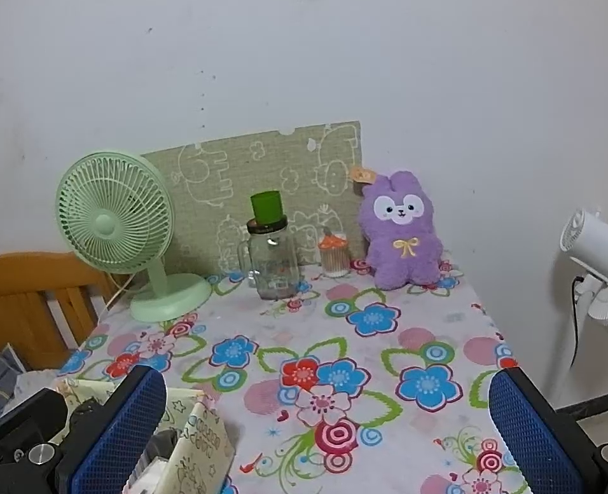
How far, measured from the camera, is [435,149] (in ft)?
2.391

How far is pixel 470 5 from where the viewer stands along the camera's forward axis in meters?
0.612

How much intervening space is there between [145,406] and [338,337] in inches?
19.03

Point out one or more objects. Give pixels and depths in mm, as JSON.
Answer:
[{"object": "purple bunny", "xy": [398, 230], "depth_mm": 667}]

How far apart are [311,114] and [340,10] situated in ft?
0.707

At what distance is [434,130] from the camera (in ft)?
2.342

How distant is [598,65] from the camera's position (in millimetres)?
618

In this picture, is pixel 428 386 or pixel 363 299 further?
pixel 363 299

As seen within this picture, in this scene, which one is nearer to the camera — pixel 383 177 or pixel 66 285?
pixel 383 177

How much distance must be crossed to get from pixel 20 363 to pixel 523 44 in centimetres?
153.0

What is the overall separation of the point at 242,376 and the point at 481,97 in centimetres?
66.7

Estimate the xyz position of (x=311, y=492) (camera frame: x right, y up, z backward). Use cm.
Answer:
(0.5, -23.6, -32.5)

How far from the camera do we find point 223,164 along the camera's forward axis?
0.765m

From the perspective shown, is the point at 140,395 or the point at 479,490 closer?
the point at 140,395

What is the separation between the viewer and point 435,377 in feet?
1.474

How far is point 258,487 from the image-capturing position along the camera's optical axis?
13.26 inches

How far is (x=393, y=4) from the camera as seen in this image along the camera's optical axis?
62.7cm

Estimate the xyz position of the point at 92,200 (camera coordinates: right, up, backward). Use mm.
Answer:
(-338, 75, -558)
